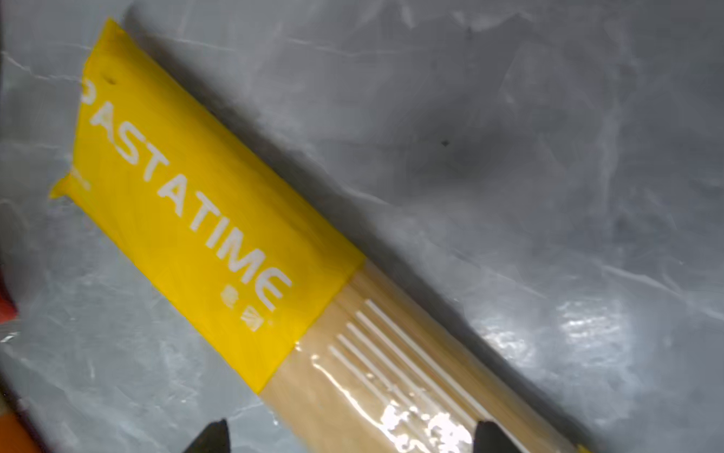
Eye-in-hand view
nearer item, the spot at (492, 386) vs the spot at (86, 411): the spot at (492, 386)
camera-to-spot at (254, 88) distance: 16 cm
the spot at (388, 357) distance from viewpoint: 14 cm
